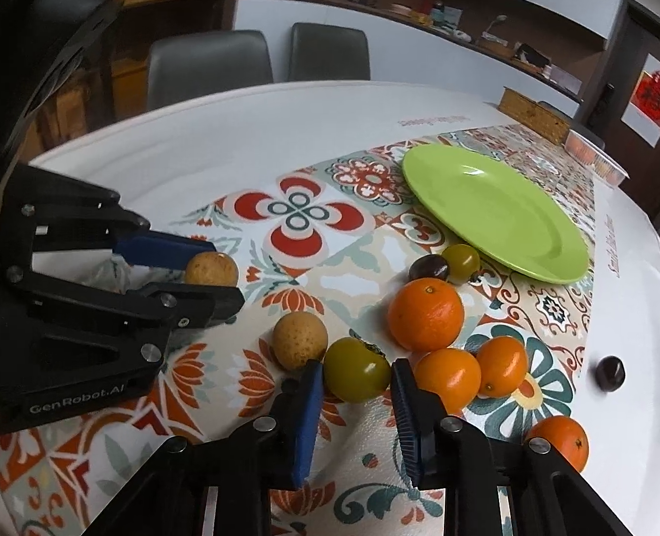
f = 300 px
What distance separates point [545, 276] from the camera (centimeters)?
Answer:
Looks like 18.4 centimeters.
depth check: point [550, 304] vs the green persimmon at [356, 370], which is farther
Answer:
That's point [550, 304].
